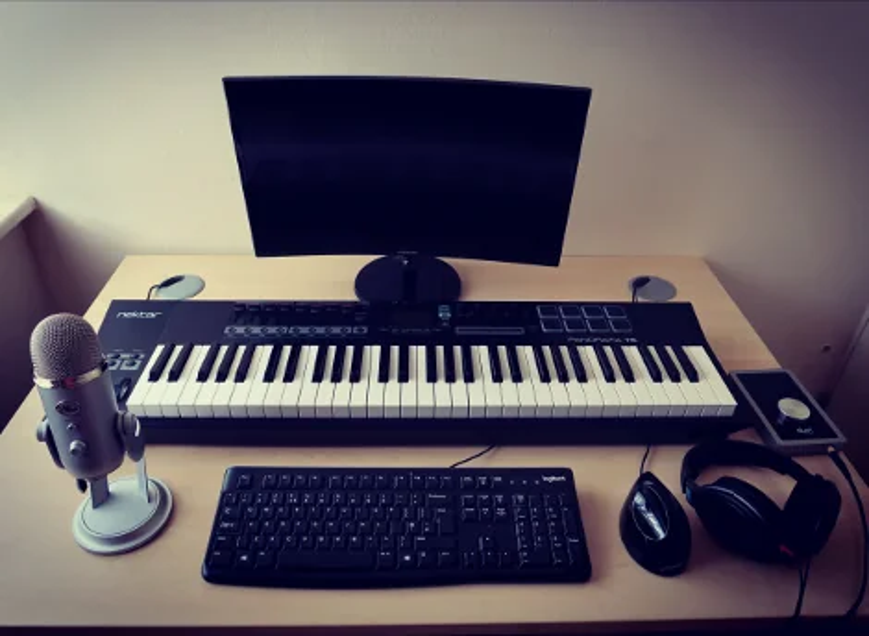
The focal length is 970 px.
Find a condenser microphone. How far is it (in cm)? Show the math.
Pixel: (95, 439)
Opposite edges: (50, 317), (134, 548)
Apparent size = √((134 − 50)² + (548 − 317)²) = 246 px
Actual size ≈ 28.3 cm
Distance = focal length × actual size / apparent size = 970 × 28.3 / 246 = 111.6 cm
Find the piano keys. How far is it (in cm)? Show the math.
Pixel: (437, 385)
Opposite edges: (132, 391), (725, 379)
Apparent size = √((725 − 132)² + (391 − 379)²) = 593 px
Actual size ≈ 80.1 cm
Distance = focal length × actual size / apparent size = 970 × 80.1 / 593 = 131.0 cm
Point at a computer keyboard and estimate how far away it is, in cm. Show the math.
Pixel: (394, 529)
Opposite edges: (213, 529), (579, 525)
Apparent size = √((579 − 213)² + (529 − 525)²) = 366 px
Actual size ≈ 43.9 cm
Distance = focal length × actual size / apparent size = 970 × 43.9 / 366 = 116.3 cm
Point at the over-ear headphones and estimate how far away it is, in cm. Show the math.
Pixel: (757, 509)
Opposite edges: (683, 468), (829, 535)
Apparent size = √((829 − 683)² + (535 − 468)²) = 161 px
Actual size ≈ 18.9 cm
Distance = focal length × actual size / apparent size = 970 × 18.9 / 161 = 113.9 cm
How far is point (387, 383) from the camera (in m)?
1.30
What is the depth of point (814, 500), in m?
1.13
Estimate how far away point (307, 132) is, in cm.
136.2
